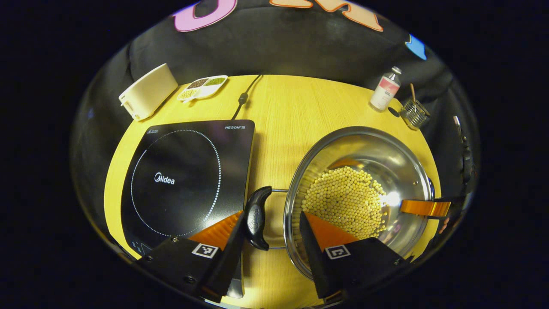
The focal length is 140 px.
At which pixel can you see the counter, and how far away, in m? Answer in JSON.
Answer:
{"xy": [279, 111], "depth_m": 0.317}

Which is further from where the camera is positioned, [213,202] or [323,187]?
[323,187]

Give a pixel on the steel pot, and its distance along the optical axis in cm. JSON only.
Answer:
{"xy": [358, 189], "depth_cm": 20.8}

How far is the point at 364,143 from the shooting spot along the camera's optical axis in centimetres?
19.5

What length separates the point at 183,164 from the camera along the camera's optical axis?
179 millimetres

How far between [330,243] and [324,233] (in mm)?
19

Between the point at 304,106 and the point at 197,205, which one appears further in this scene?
the point at 304,106

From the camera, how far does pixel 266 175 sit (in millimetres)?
228

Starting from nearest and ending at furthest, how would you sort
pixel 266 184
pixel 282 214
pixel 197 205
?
pixel 197 205
pixel 282 214
pixel 266 184

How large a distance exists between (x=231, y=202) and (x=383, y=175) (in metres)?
0.274

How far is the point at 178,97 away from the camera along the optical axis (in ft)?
1.134

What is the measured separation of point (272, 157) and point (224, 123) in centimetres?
11.1

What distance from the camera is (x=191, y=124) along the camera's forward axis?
0.222 metres

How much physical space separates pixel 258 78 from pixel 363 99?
1.284 ft

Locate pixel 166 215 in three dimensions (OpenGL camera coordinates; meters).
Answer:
(-0.156, -0.097, -0.135)

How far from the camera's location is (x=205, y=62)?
375mm

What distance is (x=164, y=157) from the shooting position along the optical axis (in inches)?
7.26

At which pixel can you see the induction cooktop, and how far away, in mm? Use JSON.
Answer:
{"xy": [184, 171], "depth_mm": 173}

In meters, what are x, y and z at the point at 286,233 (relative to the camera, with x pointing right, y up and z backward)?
(0.012, -0.090, -0.120)

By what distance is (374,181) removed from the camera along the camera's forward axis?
211 mm
